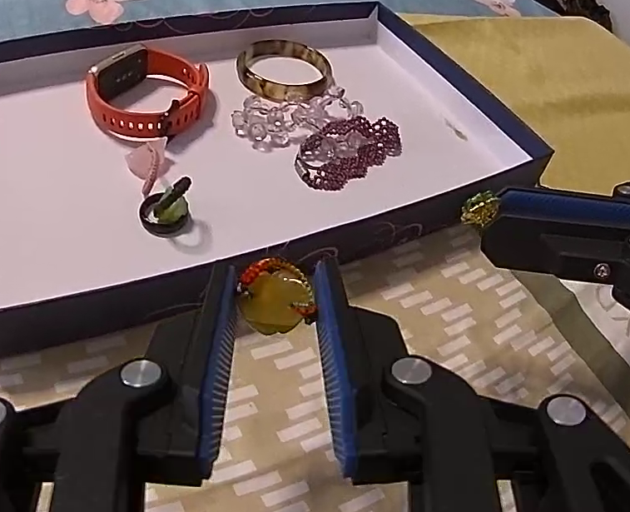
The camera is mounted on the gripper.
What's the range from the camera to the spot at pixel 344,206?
About 25.4 centimeters from the camera.
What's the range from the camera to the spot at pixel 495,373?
About 20.9 centimeters from the camera.
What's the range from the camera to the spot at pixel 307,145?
About 26.7 centimeters from the camera.
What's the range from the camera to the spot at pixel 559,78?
About 39.1 centimeters from the camera.
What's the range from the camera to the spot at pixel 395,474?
About 7.7 centimeters from the camera.
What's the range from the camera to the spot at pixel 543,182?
About 29.8 centimeters from the camera.
